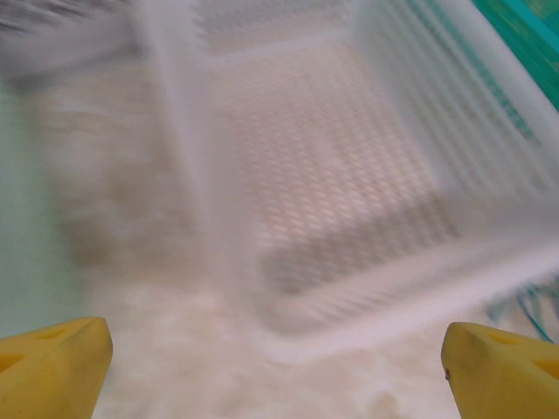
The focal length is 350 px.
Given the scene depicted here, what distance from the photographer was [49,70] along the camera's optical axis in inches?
14.93

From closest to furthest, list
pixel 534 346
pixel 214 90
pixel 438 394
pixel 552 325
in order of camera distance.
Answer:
pixel 534 346
pixel 438 394
pixel 552 325
pixel 214 90

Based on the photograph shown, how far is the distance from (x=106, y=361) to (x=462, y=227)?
0.312 meters

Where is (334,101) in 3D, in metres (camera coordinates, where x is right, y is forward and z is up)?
(0.064, 0.366, 0.118)

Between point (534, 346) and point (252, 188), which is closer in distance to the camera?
point (534, 346)

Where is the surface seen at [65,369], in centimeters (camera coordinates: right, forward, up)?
(-4.7, 7.7, -3.5)

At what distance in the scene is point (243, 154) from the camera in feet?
1.110

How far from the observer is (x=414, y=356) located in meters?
0.280

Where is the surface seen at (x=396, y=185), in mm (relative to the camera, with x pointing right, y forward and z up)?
(118, 331, 26)

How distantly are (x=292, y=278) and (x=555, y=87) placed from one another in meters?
0.281

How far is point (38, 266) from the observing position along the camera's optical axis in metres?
0.294

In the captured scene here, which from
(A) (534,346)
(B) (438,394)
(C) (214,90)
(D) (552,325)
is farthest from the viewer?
(C) (214,90)

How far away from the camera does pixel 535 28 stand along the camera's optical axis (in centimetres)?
27.9

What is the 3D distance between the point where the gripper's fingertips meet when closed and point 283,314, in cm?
20.1

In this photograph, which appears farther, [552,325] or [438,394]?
[552,325]

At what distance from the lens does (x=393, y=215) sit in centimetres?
32.0

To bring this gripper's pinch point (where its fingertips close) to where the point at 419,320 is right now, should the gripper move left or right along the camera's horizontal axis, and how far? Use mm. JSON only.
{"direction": "right", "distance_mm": 81}

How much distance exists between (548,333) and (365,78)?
298 mm

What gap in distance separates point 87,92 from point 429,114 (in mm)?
355

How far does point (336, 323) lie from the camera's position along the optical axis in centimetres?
19.0

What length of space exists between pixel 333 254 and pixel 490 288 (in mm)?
130

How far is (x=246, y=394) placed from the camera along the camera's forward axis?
266 mm

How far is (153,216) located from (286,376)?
18.2 cm

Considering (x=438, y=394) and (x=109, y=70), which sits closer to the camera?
(x=438, y=394)

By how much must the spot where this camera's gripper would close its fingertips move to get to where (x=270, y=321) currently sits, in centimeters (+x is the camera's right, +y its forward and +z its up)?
(-0.4, 19.4, -5.7)

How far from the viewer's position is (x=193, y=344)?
0.914ft

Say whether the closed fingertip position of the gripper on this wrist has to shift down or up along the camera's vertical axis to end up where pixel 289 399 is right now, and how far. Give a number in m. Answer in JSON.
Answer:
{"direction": "down", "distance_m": 0.111}
